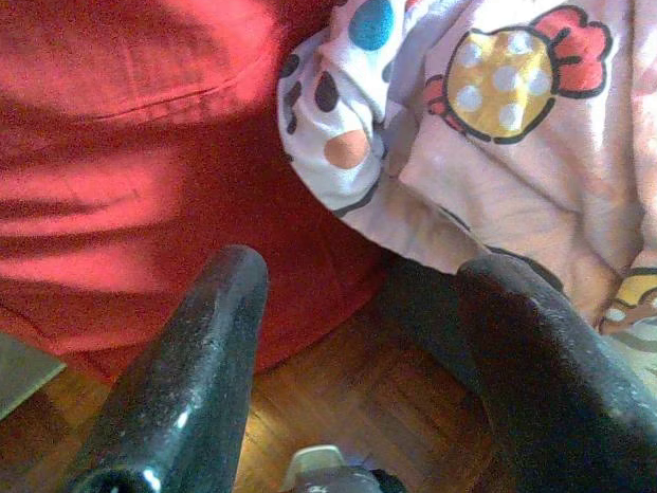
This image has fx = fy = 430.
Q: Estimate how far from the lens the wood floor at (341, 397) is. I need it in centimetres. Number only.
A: 57.6
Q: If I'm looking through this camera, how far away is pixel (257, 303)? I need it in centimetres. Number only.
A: 9.0
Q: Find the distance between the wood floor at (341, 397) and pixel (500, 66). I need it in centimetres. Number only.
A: 46.5
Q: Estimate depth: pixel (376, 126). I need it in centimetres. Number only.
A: 27.0
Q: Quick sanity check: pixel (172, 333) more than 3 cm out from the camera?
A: Yes.
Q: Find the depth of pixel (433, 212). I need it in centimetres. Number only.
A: 28.6
